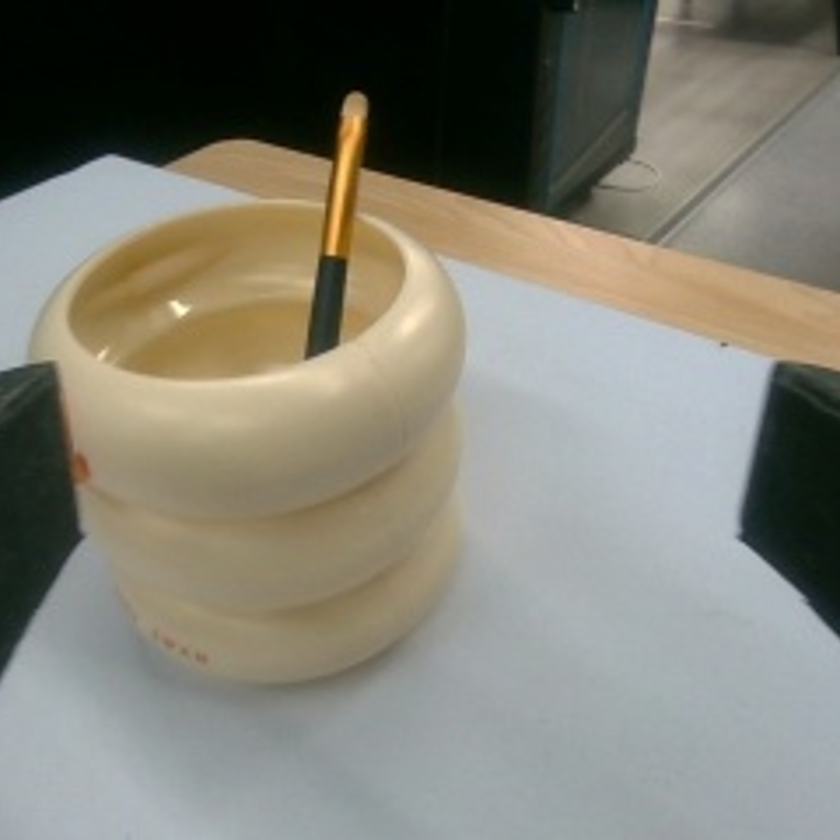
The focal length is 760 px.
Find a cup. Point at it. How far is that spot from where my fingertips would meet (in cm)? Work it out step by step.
Where the fingertips would meet: at (416, 464), depth: about 11.2 cm
Cup: at (267, 460), depth: about 14.7 cm
Forward = object depth - fingertip depth = 14.7 - 11.2 = 3.5 cm
Right of the fingertips: about -2.6 cm
Down from the fingertips: about 0.1 cm
Straight-line distance = sqrt(forward^2 + right^2 + down^2) = sqrt(3.5^2 + (-2.6)^2 + 0.1^2) = 4.4 cm
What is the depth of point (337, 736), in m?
0.195
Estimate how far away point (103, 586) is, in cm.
23.8
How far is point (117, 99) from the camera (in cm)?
122.9
